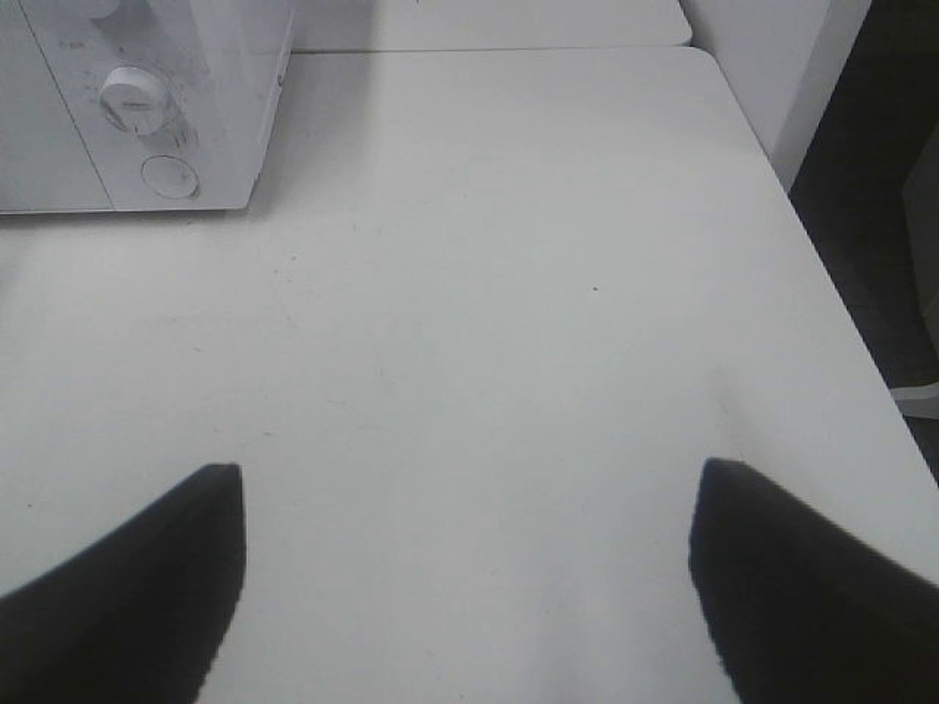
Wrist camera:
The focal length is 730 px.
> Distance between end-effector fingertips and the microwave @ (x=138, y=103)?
About 15.9 inches.
